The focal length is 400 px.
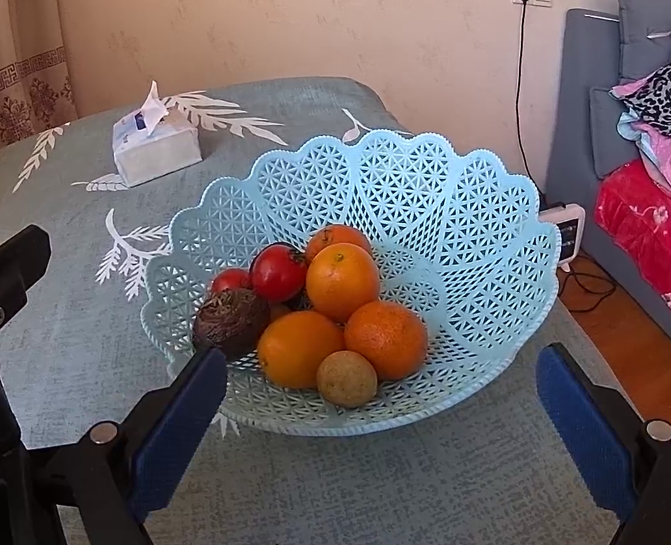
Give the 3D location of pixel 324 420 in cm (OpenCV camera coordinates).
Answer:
(-0.5, 5.5, 14.2)

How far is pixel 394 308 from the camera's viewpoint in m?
0.177

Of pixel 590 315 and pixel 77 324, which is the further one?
pixel 590 315

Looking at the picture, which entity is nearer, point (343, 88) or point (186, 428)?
point (186, 428)

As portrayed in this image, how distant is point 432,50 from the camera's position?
3.669ft

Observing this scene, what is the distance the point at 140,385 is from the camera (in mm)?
203

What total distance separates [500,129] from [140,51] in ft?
4.173

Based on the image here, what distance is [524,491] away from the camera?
132 millimetres

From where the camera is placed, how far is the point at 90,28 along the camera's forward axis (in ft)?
2.898

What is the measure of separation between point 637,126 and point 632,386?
0.821 m

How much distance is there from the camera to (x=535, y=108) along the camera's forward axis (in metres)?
1.282

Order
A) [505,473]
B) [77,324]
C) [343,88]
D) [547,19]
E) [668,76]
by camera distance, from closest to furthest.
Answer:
[505,473] < [77,324] < [343,88] < [668,76] < [547,19]

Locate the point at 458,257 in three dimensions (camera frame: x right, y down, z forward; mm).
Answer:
(74, -8, 234)

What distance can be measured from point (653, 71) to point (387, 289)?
1485 millimetres

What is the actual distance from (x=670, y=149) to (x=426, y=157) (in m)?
1.141

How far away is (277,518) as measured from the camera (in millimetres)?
145

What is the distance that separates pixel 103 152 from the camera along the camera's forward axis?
1.543 feet

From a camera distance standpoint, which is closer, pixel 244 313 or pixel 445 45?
pixel 244 313

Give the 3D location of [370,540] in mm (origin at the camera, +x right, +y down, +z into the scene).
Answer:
(11, 107, 133)

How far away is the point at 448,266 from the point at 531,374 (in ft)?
0.283

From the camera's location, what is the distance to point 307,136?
43.8cm

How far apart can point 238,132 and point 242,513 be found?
0.422m

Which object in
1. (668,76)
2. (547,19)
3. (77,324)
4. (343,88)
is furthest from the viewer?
(547,19)
